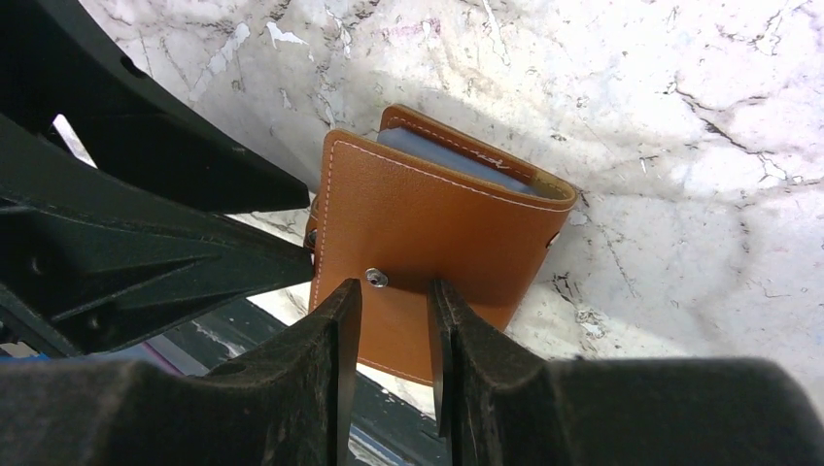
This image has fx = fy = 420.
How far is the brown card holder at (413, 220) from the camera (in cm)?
14.5
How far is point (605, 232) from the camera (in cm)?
13.5
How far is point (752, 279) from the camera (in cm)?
11.9
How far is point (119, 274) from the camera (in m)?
0.132
